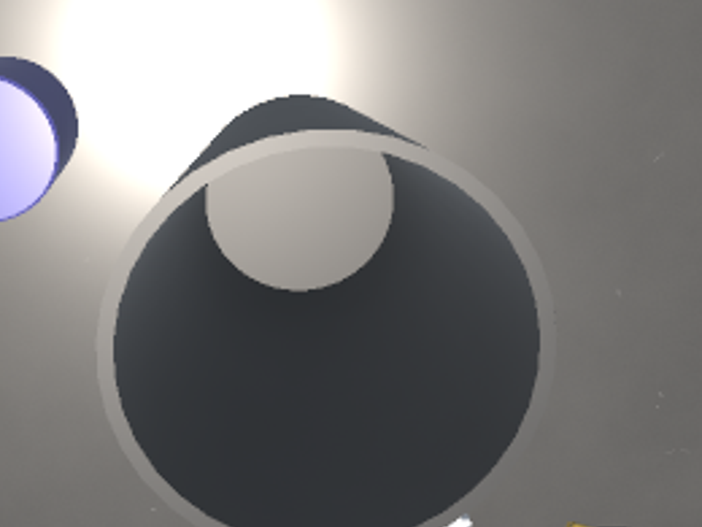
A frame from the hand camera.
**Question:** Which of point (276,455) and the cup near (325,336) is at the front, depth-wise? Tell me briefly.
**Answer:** Looking at point (276,455) and the cup near (325,336), what sits nearer the lens is point (276,455).

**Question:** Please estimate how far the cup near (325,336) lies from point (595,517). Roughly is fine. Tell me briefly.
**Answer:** Between the cup near (325,336) and point (595,517), the distance is 11 centimeters.

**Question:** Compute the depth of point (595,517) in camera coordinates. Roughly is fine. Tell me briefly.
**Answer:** The camera is separated from point (595,517) by 34 centimeters.

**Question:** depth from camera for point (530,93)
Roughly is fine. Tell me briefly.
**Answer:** The distance between the lens and point (530,93) is 30 centimeters.

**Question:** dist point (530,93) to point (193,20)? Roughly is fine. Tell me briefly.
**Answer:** Measured point to point, point (530,93) and point (193,20) are 9 centimeters apart.

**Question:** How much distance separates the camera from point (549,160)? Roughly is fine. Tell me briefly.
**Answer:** The distance between the lens and point (549,160) is 31 centimeters.

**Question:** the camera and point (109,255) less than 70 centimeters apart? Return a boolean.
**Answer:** True

